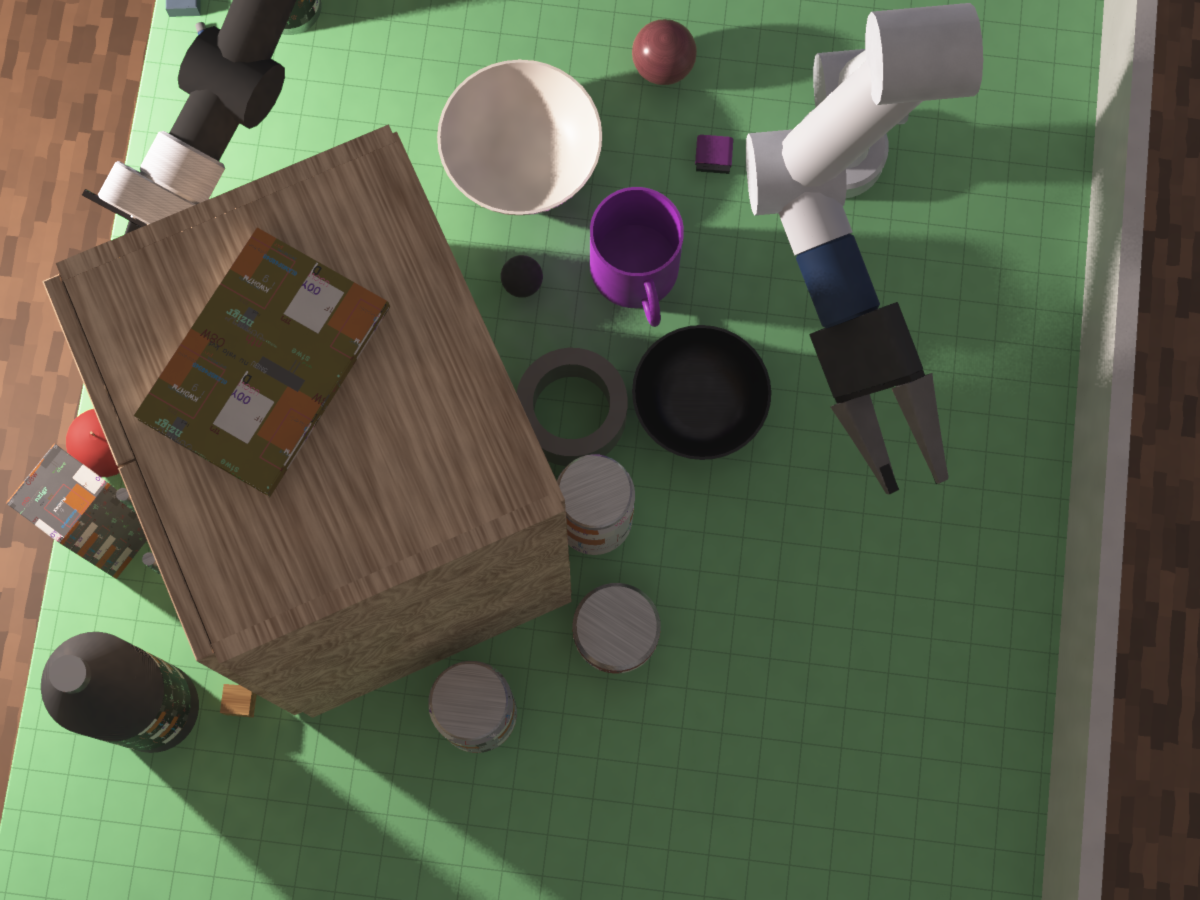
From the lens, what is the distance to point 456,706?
1.712m

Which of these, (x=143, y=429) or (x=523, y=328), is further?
(x=523, y=328)

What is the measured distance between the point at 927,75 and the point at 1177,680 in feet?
4.263

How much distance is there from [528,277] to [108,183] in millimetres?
437

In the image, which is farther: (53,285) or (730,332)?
(730,332)

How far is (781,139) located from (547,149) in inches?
14.38

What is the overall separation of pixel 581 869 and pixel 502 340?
530 mm

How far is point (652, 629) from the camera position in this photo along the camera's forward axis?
71.98 inches

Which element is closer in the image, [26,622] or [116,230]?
[116,230]

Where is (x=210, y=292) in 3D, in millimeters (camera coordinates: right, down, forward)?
(-296, -119, 1443)

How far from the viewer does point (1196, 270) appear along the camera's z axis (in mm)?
2649

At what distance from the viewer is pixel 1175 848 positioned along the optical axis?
2475 millimetres

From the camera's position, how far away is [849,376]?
1.719m

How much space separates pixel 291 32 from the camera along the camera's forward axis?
1994 millimetres

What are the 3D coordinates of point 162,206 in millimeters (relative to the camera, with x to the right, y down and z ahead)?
(-382, -213, 1660)

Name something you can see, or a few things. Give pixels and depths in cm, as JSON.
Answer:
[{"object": "bottle", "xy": [118, 693], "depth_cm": 159.2}, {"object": "box", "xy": [80, 512], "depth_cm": 167.9}]

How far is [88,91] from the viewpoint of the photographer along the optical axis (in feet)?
8.858

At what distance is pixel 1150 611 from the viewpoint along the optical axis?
8.343 ft
